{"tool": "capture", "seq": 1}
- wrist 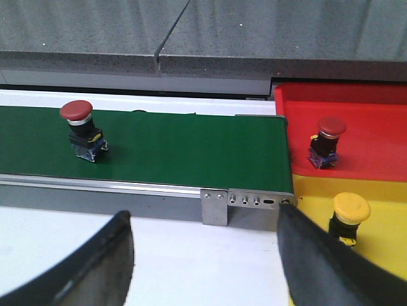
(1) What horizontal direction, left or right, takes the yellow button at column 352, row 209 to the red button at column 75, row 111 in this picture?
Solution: left
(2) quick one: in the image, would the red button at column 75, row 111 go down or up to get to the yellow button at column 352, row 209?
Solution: down
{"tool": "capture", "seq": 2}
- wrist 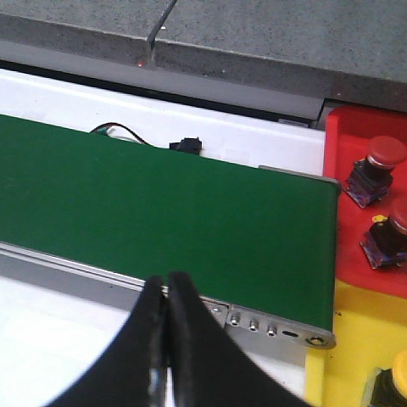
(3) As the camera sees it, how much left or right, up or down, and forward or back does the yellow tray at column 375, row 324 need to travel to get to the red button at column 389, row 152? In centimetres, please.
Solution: 3.0 to the right, 15.8 up, 3.3 forward
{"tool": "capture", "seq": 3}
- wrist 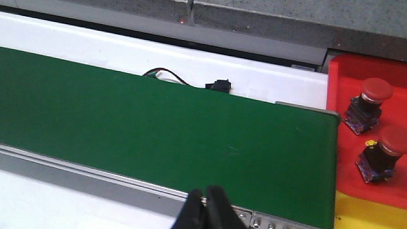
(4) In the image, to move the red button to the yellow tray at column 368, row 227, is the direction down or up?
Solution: down
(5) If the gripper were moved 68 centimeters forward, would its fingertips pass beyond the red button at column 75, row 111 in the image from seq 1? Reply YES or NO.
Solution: YES
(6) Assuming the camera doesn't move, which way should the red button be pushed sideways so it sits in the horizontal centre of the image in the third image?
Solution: left
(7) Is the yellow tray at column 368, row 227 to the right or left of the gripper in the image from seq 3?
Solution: right
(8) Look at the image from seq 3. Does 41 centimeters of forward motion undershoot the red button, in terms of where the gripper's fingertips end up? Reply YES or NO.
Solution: NO
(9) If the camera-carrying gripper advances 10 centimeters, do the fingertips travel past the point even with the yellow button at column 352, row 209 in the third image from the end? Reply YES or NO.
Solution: NO
